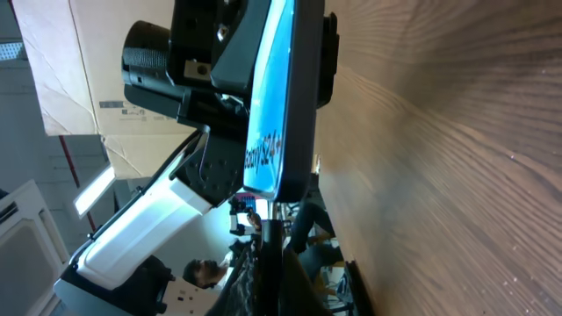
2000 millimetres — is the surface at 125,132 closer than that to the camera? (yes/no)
yes
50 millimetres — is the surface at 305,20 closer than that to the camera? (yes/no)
no
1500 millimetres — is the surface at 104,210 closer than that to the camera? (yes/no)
no
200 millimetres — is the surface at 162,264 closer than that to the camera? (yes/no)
no
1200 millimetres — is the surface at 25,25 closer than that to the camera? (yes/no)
yes
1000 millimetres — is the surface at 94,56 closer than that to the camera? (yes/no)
yes
